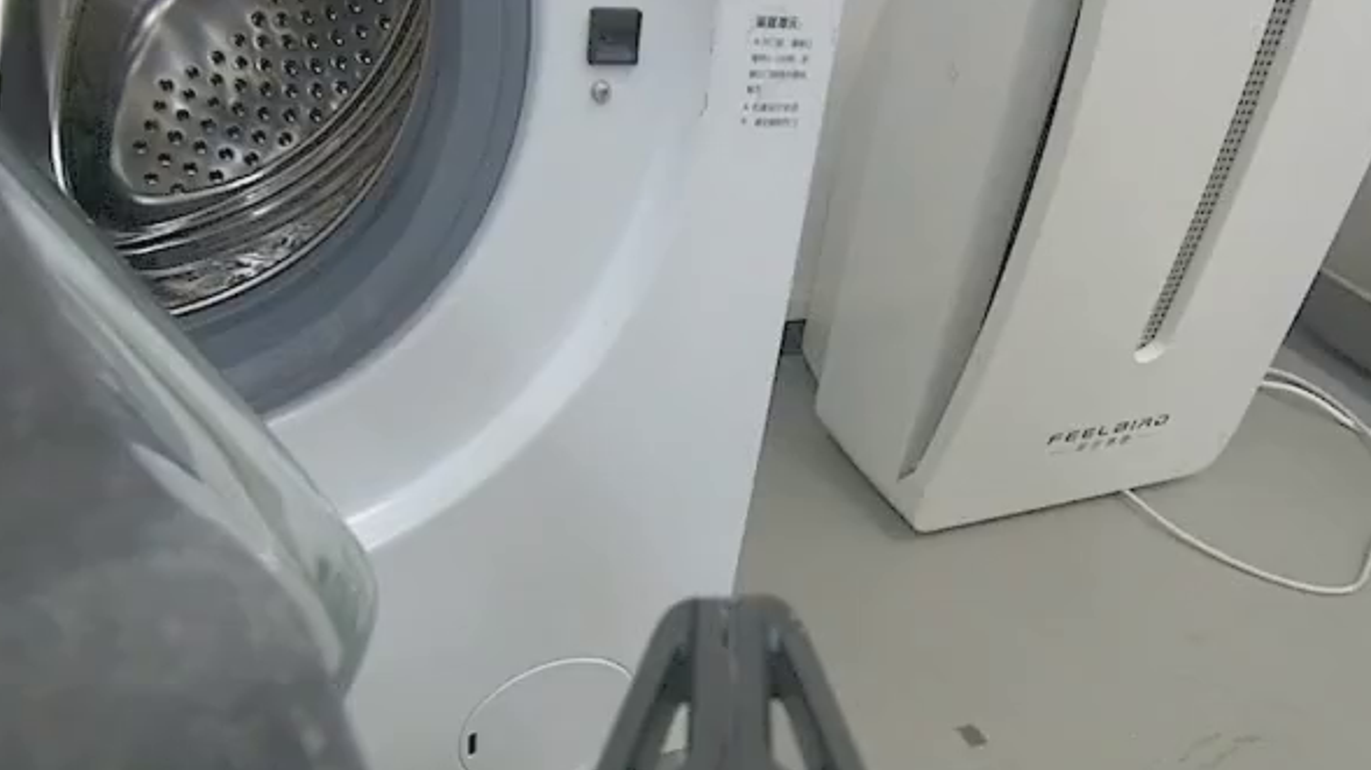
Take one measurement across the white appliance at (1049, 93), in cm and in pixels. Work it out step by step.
Physical size ≈ 41.1 cm
Endpoints: (877, 39), (1354, 191)
Size in the image = √((1354 − 877)² + (191 − 39)²) = 501 px
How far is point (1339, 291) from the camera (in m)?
1.491
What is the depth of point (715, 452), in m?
0.611
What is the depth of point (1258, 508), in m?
1.169
